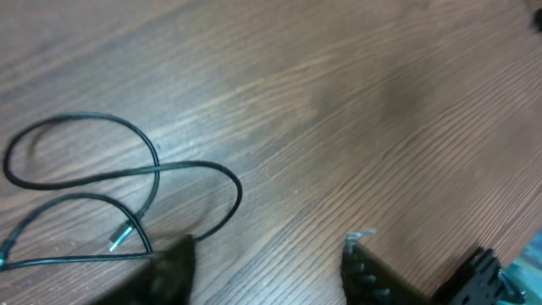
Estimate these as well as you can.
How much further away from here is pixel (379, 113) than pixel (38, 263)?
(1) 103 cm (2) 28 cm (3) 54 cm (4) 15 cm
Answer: (4)
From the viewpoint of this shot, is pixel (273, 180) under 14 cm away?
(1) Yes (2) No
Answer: (2)
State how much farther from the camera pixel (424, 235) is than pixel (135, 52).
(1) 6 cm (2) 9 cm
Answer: (2)
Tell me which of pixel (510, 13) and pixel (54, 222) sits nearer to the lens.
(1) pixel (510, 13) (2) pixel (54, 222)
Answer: (2)
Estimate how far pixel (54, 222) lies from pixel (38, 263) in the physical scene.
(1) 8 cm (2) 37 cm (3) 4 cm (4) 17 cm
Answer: (3)
